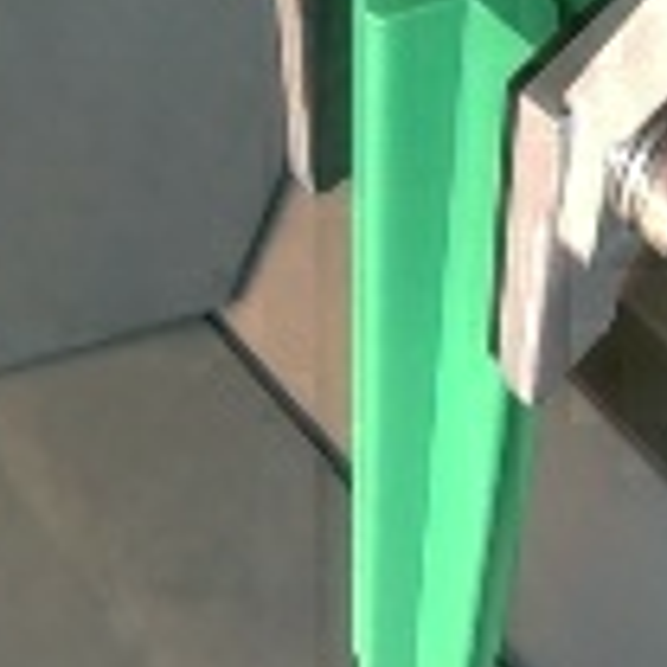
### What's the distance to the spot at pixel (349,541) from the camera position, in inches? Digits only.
20.5

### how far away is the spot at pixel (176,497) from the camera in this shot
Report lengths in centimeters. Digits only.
53.2

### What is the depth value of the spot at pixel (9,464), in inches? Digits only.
21.4

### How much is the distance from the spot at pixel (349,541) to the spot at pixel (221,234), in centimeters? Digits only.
14.2

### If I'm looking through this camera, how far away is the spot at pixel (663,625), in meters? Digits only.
0.456

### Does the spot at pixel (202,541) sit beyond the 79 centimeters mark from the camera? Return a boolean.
false

